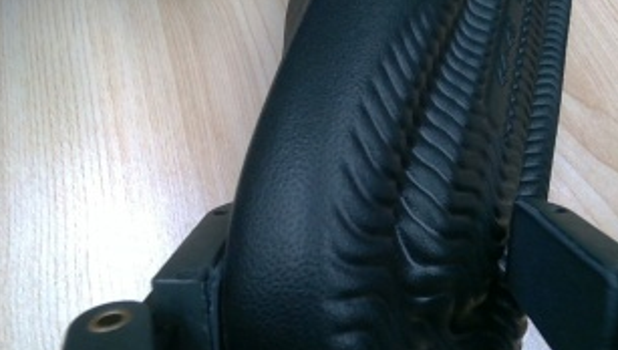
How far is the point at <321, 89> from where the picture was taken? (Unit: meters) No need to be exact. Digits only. 0.07
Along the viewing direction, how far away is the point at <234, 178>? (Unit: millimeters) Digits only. 161
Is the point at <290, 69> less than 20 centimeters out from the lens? Yes.
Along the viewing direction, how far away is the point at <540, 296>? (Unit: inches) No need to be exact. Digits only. 3
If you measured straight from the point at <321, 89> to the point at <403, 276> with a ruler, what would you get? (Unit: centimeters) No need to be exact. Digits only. 3
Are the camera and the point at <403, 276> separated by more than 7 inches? No.
